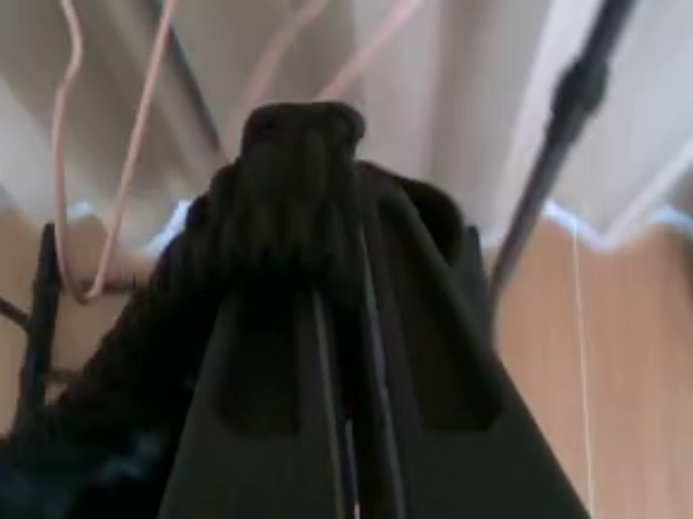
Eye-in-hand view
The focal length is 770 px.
Question: Looking at this photo, what's the depth of pixel (453, 79)? Roughly is fine.
Answer: Depth: 1.0 m.

Question: Looking at this photo, what's the depth of pixel (617, 489)? Roughly is fine.
Answer: Depth: 1.3 m.

Question: Looking at this photo, what's the depth of pixel (613, 334)? Roughly is fine.
Answer: Depth: 1.4 m.

Question: Looking at this photo, what's the depth of pixel (591, 327)? Roughly is fine.
Answer: Depth: 1.4 m.

Question: Looking at this photo, what's the depth of pixel (120, 89)? Roughly is fine.
Answer: Depth: 1.0 m.

Question: Looking at this photo, what's the depth of pixel (353, 77)? Roughly is fine.
Answer: Depth: 0.9 m.

Question: Along the viewing direction, how far away is pixel (617, 465)? Roughly is fine.
Answer: Pixel (617, 465) sits about 1.3 m away.

Question: Judging from the image, how far is pixel (353, 77) from pixel (613, 334)? Roughly is fine.
Answer: Just about 0.7 m.

